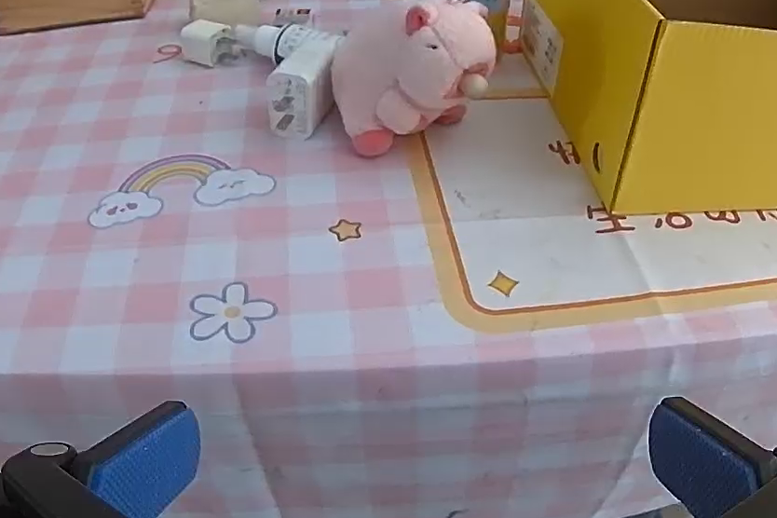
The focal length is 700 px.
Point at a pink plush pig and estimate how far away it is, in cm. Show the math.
Position in the image: (411, 74)
Edges: (386, 1), (439, 123)
Apparent span = √((439 - 386)² + (123 - 1)²) = 133 px
True span ≈ 7.6 cm
Distance = focal length × true span / apparent span = 700 × 7.6 / 133 = 40.0 cm
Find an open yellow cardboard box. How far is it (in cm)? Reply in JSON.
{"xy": [751, 98], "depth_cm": 33.7}
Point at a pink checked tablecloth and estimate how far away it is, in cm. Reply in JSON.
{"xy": [238, 228], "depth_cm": 35.5}
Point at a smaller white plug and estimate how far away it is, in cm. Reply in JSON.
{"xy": [201, 44], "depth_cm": 47.5}
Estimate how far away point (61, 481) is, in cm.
8.2
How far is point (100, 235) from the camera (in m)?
0.345
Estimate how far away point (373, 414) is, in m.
0.309
